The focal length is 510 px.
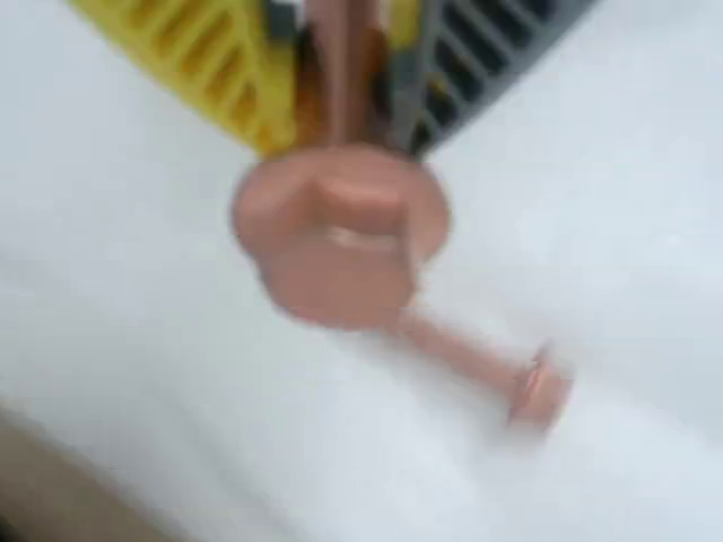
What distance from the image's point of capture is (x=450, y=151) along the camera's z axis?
0.272 m

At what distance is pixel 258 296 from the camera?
0.264 meters

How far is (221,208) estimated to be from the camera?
0.847ft

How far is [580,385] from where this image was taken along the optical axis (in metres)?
0.292

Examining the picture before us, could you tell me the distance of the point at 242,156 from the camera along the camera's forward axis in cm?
25.7

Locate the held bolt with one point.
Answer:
(340, 232)

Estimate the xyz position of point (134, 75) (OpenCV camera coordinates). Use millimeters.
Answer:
(-103, -91, 247)

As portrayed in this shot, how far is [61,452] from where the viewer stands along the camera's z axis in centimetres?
25.5

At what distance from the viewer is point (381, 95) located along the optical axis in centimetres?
8.4

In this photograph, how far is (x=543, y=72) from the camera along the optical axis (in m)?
0.268

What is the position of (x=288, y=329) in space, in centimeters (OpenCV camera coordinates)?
(-3.2, 3.4, 26.8)
